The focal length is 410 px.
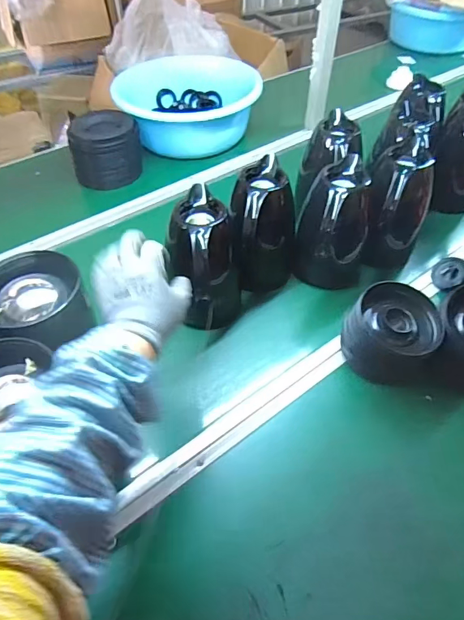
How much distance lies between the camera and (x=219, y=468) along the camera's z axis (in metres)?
0.555

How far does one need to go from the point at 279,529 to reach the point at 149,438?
215 millimetres

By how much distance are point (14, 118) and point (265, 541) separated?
5.141 feet

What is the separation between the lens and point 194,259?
1.843 feet

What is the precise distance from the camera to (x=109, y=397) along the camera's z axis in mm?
348

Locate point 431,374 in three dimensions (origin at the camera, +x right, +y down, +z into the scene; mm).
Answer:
(303, 98, 630)

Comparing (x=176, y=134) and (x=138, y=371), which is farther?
(x=176, y=134)

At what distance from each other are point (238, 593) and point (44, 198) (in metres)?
0.974

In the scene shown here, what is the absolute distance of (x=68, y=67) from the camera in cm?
230.8

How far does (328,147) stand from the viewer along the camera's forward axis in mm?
784

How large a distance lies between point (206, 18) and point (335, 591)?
1.860 meters

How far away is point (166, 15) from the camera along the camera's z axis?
5.099 feet

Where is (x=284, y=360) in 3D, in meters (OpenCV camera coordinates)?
(0.088, 0.085, 0.694)

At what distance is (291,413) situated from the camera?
590 mm

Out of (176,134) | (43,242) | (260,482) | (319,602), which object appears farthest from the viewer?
(176,134)

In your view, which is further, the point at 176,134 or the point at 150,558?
the point at 176,134

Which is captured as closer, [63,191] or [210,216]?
[210,216]

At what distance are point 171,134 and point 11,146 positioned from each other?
2.292ft

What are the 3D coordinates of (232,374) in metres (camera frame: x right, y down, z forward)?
(0.000, 0.102, 0.654)

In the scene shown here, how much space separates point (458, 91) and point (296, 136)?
364 millimetres

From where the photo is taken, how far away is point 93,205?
1114 mm

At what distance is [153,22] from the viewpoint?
1610 millimetres

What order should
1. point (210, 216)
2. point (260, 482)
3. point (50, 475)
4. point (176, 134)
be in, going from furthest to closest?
point (176, 134) → point (210, 216) → point (260, 482) → point (50, 475)
